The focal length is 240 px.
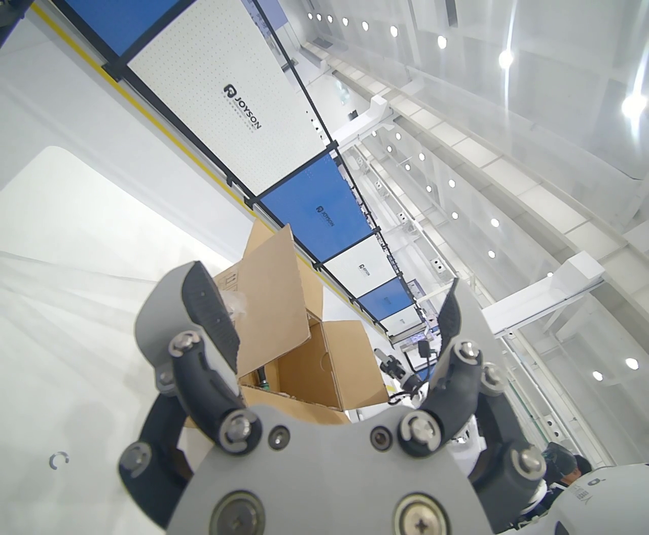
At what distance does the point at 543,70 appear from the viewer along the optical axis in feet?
18.13

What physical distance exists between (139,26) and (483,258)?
10.85m

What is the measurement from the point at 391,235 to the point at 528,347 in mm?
6577

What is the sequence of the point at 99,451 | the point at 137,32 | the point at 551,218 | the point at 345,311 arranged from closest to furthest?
the point at 99,451
the point at 137,32
the point at 345,311
the point at 551,218

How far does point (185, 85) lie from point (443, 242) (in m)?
10.01

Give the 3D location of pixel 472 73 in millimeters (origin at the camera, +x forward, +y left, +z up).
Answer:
(7286, -4526, 6245)

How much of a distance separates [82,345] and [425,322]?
24.207 ft

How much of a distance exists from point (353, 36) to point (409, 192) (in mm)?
7107

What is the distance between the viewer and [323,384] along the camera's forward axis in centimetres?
57.0

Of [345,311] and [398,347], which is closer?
[345,311]

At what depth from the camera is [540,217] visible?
276.54 inches

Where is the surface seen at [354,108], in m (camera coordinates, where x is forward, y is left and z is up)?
(10.067, -1.023, 6.761)

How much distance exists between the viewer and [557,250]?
283.41 inches

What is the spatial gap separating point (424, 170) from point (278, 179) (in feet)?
31.48

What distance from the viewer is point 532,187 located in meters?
7.44

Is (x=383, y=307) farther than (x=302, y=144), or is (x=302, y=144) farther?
(x=383, y=307)

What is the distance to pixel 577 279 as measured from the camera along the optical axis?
592.5cm

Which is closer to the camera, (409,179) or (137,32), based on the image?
(137,32)

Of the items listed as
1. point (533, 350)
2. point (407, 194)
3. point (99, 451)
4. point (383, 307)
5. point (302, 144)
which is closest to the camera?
point (99, 451)

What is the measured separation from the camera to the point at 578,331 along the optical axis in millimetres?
7419

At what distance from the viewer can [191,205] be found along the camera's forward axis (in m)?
1.74

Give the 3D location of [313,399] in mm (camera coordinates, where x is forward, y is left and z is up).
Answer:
(565, 39, -312)

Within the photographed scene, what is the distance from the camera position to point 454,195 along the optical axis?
9.82 m
